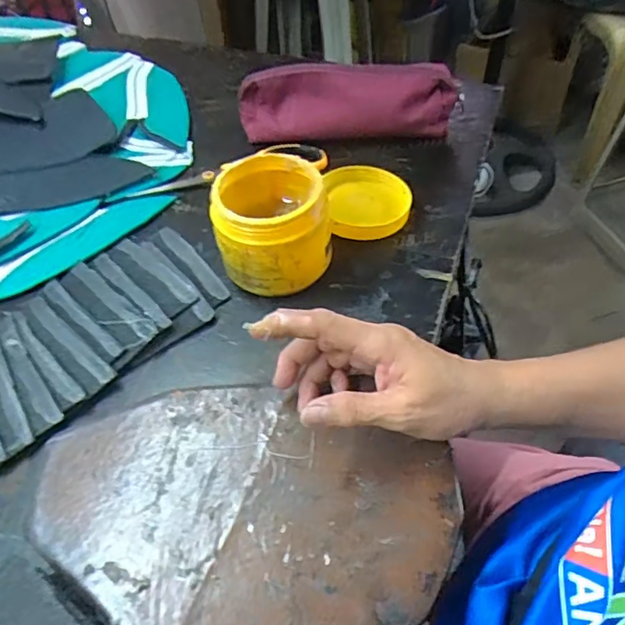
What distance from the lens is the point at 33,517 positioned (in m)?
0.35

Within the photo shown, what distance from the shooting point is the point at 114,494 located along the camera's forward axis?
1.174 feet

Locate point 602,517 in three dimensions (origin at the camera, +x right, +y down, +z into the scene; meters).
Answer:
(0.144, 0.102, 0.271)

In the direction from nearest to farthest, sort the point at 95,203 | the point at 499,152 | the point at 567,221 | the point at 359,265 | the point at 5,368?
the point at 5,368 < the point at 359,265 < the point at 95,203 < the point at 567,221 < the point at 499,152

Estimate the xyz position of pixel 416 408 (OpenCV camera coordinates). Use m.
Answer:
(0.061, 0.056, 0.323)

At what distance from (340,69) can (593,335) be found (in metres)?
0.97

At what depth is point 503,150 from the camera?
64.97 inches

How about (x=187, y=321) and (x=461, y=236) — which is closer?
(x=187, y=321)

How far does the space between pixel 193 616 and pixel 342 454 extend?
0.13 meters

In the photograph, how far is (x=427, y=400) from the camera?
1.059 feet

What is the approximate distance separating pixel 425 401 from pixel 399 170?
32.5cm

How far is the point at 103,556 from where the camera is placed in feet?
1.09

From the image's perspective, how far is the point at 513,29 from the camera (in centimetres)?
132.9

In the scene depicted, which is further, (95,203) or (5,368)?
(95,203)

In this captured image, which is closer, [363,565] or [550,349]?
[363,565]

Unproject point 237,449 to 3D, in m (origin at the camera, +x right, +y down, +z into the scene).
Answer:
(-0.050, 0.092, 0.372)

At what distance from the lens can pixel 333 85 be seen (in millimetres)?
589

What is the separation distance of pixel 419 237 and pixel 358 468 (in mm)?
240

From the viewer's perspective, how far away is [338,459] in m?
0.36

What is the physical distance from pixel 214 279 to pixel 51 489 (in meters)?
0.21

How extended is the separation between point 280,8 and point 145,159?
63.79 inches

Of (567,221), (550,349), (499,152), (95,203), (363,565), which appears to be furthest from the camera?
(499,152)

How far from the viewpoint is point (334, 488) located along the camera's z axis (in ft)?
1.15
